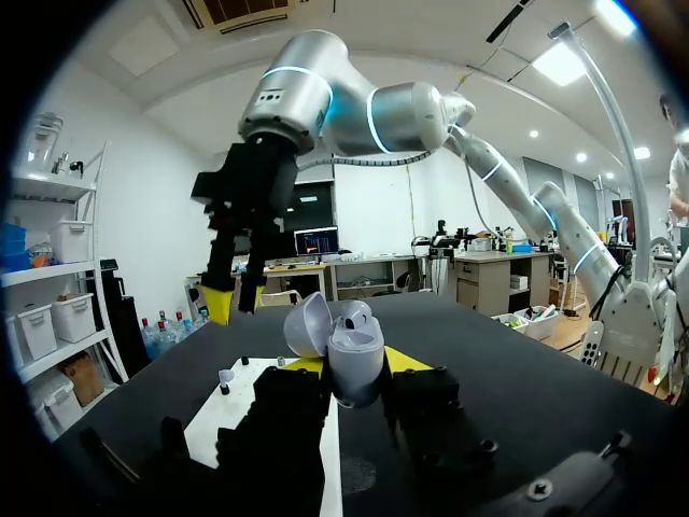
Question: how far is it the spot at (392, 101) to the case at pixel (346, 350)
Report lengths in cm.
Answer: 27.2

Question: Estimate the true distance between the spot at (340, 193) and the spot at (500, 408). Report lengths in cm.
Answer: 277.5

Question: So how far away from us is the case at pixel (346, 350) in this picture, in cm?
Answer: 8.7

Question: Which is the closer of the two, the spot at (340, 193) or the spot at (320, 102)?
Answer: spot at (320, 102)

